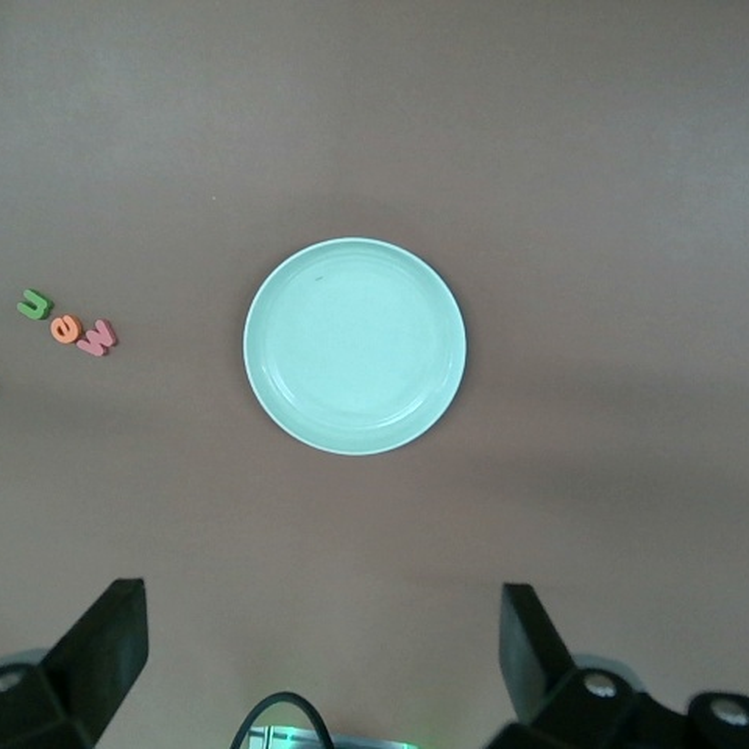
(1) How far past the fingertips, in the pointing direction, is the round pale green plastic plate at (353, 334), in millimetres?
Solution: 402 millimetres
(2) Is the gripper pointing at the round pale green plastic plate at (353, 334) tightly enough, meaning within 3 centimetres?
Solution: no
